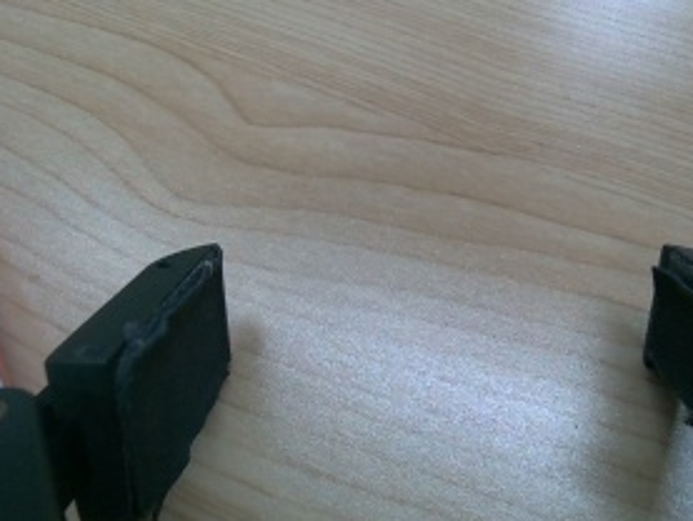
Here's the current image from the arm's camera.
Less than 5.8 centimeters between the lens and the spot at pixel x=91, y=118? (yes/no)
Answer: no
